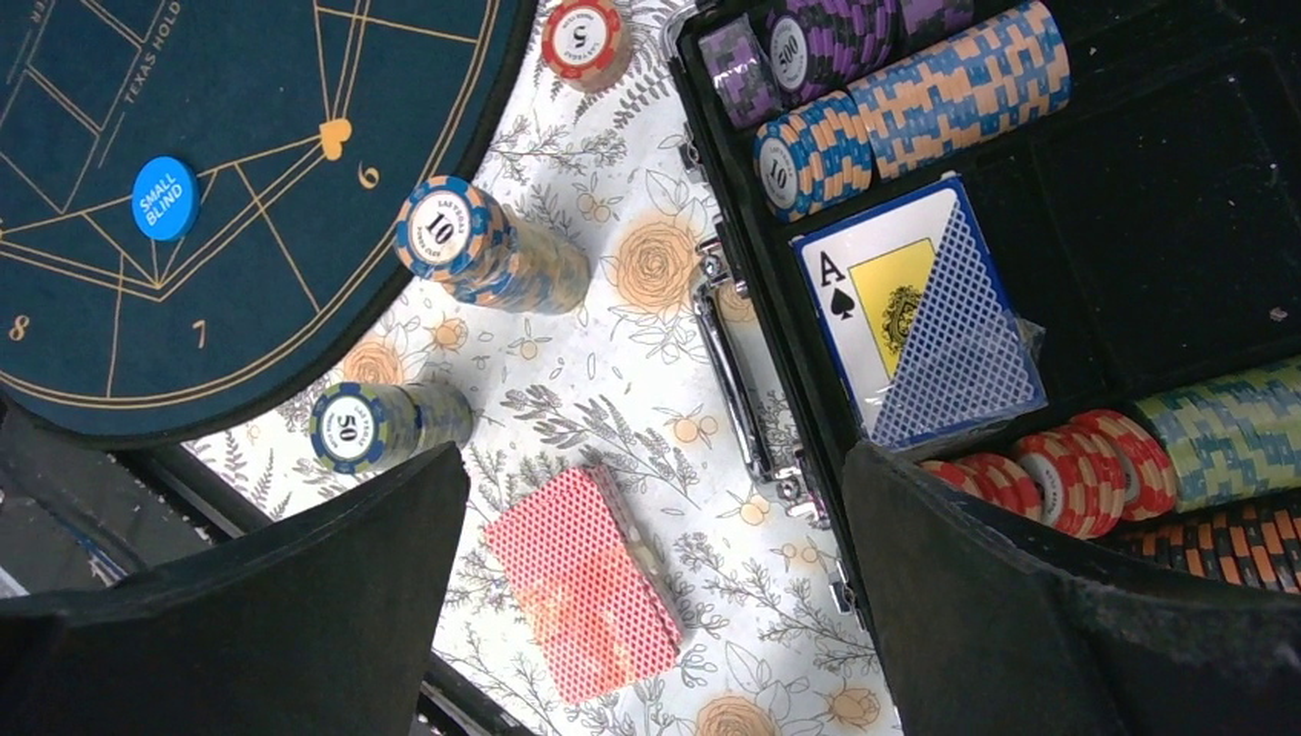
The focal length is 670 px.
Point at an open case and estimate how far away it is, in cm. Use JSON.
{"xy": [1182, 200], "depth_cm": 23.7}
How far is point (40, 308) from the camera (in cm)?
42.8
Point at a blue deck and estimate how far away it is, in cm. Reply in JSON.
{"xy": [944, 345], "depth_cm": 24.6}
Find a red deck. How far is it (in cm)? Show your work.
Pixel: (583, 583)
Edges: (539, 488), (634, 681)
Size in the image = √((634 - 539)² + (681 - 488)²) = 215 px
Physical size ≈ 9.5 cm
Depth = focal length · physical size / size in the image = 670 · 9.5 / 215 = 29.6 cm
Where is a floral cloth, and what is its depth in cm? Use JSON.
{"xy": [646, 308], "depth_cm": 31.2}
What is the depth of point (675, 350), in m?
0.31
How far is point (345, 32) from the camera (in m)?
0.36
